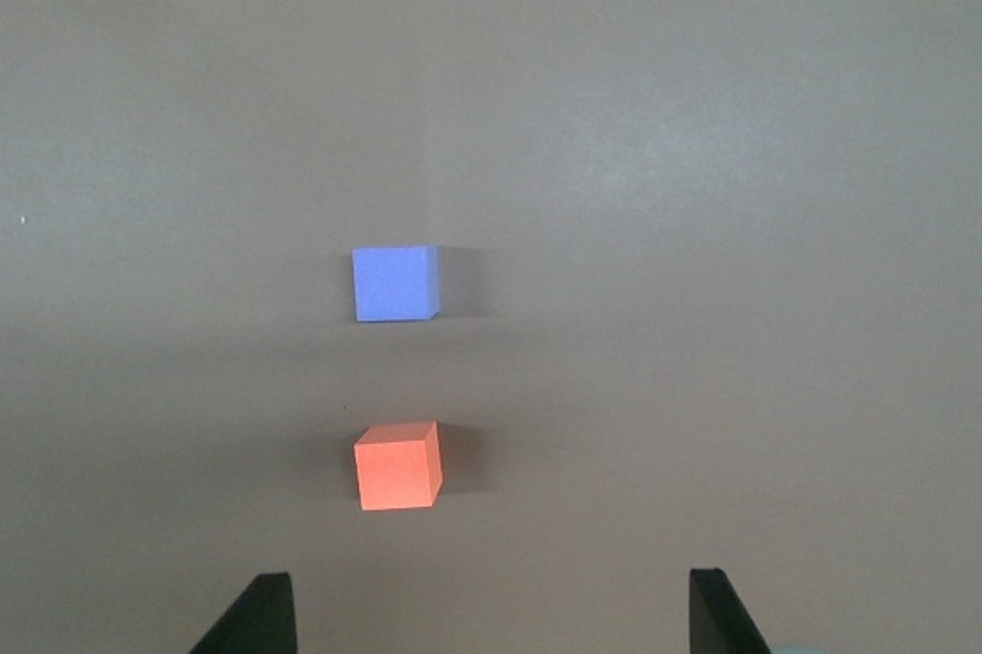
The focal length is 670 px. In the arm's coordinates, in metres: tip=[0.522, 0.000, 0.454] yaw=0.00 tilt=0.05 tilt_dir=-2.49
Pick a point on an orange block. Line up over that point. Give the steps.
Orange block: pixel (396, 455)
Where the gripper would land: (540, 330)
Gap right in the picture ≈ -0.123 m
Gap up in the picture ≈ -0.101 m
Picture right, in the arm's axes = (cos(yaw), sin(yaw)) = (cos(0.00), sin(0.00)) = (1.000, 0.000)
Picture up, in the arm's axes = (-sin(yaw), cos(yaw)) = (0.000, 1.000)
Move = gap right × picture right + gap up × picture up = -0.123 × (1.000, 0.000) + (-0.101) × (0.000, 1.000) = (-0.123, -0.101) m
Goal = tip + move = (0.522, 0.000) + (-0.123, -0.101) = (0.399, -0.101) m
Length of the move = √((-0.123)² + (-0.101)²) = 0.159 m
Already lined up (within 0.02 m)? 0.159 ≥ 0.02, so no
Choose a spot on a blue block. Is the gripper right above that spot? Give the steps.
Blue block: pixel (396, 278)
Where the gripper would land: (540, 330)
Gap right in the picture ≈ -0.115 m
Gap up in the picture ≈ 0.051 m
Picture right, in the arm's axes = (cos(yaw), sin(yaw)) = (cos(0.00), sin(0.00)) = (1.000, 0.000)
Picture up, in the arm's axes = (-sin(yaw), cos(yaw)) = (0.000, 1.000)
Move = gap right × picture right + gap up × picture up = -0.115 × (1.000, 0.000) + 0.051 × (0.000, 1.000) = (-0.115, 0.051) m
Goal = tip + move = (0.522, 0.000) + (-0.115, 0.051) = (0.407, 0.051) m
Length of the move = √((-0.115)² + 0.051²) = 0.126 m
Lined up (within 0.02 m)? 0.126 ≥ 0.02, so no
